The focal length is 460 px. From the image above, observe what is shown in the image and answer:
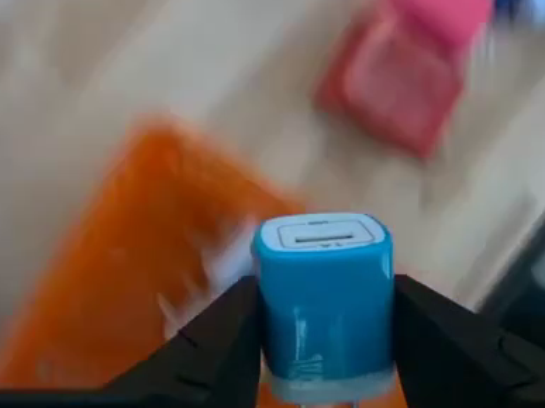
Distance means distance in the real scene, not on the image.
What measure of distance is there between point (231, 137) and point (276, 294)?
12.4 cm

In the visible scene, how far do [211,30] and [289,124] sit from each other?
0.051 m

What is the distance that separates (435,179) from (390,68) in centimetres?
7.5

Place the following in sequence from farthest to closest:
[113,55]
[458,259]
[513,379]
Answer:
[458,259] > [113,55] > [513,379]

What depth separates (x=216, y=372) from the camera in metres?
0.061

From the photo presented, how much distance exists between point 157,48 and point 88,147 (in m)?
0.047

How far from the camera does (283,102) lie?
204 mm

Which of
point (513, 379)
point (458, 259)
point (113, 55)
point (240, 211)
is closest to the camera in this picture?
point (513, 379)

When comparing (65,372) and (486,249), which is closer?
(65,372)

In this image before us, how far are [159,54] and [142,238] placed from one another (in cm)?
7.5

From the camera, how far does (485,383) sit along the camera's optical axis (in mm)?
62

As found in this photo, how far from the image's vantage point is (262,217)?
20.6 centimetres

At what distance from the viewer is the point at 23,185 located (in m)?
0.175

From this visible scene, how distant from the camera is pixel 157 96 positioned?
18.6 centimetres

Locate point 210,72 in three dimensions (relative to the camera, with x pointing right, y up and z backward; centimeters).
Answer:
(-2.6, 5.5, -19.1)

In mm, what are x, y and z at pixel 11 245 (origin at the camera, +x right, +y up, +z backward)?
(-100, -16, -177)

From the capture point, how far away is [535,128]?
10.08 inches

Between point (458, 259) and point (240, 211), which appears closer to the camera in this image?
point (240, 211)

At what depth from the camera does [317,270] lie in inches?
3.27

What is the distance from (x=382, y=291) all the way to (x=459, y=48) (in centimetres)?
14.9

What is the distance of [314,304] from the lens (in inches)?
3.30

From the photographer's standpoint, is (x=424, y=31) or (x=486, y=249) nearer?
(x=424, y=31)

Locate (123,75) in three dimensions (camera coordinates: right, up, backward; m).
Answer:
(-0.058, 0.050, -0.181)
